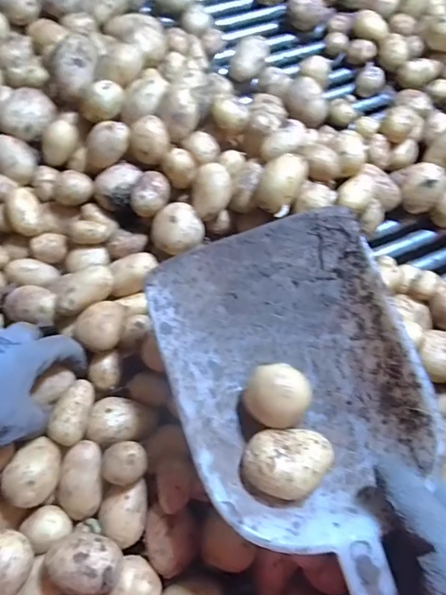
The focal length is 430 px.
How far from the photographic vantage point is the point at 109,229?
0.472 meters

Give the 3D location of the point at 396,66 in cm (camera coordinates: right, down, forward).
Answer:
(24.6, -32.6, 61.3)

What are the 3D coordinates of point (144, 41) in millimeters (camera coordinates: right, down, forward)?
(-97, -317, 536)

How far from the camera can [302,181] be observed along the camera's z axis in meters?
0.440

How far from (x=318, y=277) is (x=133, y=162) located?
23.9 cm

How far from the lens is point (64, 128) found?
500 millimetres

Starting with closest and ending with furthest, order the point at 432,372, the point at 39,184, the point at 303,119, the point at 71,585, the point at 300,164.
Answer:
the point at 71,585 < the point at 432,372 < the point at 300,164 < the point at 39,184 < the point at 303,119

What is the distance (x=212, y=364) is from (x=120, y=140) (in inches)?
10.08

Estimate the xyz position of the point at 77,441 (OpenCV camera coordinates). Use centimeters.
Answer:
(-12.9, 12.7, 38.4)

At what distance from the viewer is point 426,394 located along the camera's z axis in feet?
1.046

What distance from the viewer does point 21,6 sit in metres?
0.550

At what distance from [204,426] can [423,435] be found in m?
0.163

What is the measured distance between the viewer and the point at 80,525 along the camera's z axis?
0.379m

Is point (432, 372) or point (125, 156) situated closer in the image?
point (432, 372)

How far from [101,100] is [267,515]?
1.475 feet

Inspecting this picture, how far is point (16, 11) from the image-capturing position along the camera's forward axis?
554 mm

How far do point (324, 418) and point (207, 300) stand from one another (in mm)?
144

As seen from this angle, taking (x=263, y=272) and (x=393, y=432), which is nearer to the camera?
(x=393, y=432)

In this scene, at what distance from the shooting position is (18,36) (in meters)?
0.573

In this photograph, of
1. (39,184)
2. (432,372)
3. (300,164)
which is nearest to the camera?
(432,372)

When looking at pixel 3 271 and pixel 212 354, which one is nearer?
pixel 212 354

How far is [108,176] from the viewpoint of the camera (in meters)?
0.464

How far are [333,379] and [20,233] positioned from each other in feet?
1.144
